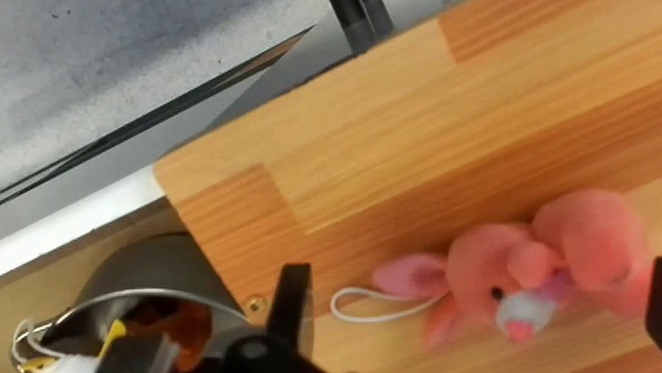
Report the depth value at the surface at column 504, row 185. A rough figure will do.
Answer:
20 cm or so.
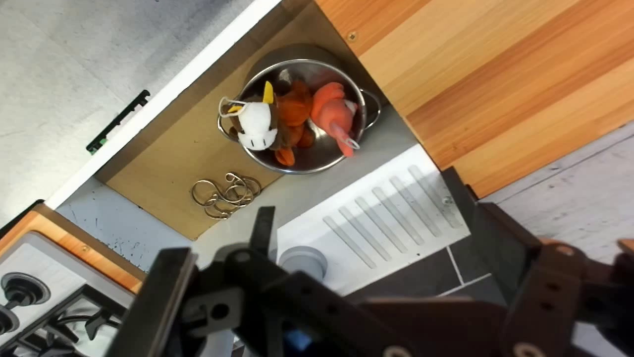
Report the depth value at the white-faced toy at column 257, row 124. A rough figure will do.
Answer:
30 cm or so.
